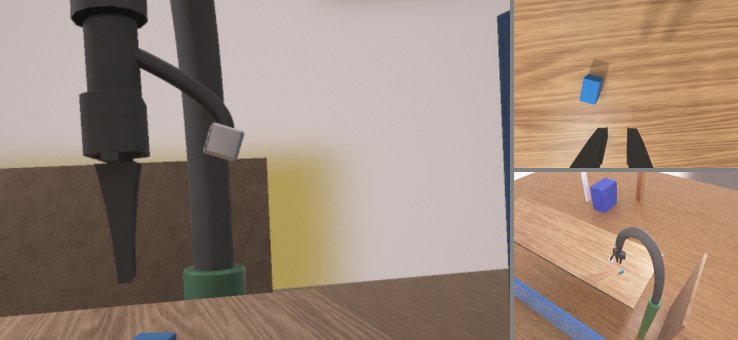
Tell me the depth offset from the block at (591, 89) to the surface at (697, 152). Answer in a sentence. Compared with the block at (591, 89), the surface at (697, 152) is farther from the lens by 5.9 cm.
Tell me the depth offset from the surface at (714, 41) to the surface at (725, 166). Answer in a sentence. Compared with the surface at (714, 41), the surface at (725, 166) is farther from the lens by 6.7 cm.
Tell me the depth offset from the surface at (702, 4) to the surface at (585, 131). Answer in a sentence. Compared with the surface at (702, 4), the surface at (585, 131) is farther from the lens by 5.8 cm.
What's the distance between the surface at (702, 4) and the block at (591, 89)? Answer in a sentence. Taking depth into account, the surface at (702, 4) and the block at (591, 89) are 16.8 cm apart.
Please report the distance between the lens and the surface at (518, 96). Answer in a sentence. The distance between the lens and the surface at (518, 96) is 18.4 cm.
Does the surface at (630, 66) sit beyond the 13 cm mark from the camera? Yes
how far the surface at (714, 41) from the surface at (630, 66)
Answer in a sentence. The actual distance between the surface at (714, 41) and the surface at (630, 66) is close to 11.2 cm.
